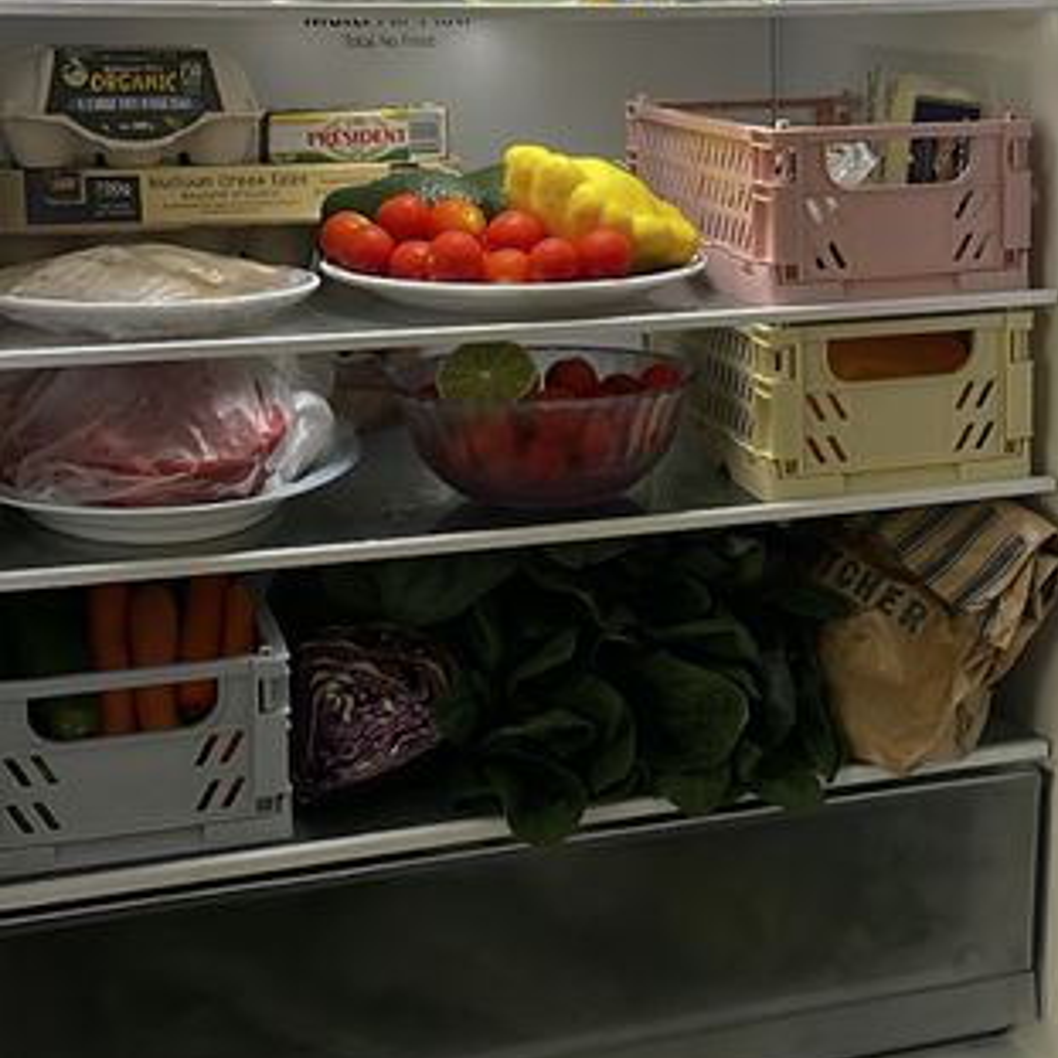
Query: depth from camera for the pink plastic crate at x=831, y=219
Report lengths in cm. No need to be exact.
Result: 203cm.
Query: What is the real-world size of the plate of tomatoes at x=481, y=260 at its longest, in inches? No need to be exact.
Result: 9in.
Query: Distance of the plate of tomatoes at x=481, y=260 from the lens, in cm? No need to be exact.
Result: 197cm.
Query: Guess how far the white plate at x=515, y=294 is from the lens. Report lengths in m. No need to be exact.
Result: 1.94m.
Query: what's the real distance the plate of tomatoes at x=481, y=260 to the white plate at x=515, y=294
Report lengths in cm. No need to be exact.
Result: 4cm.
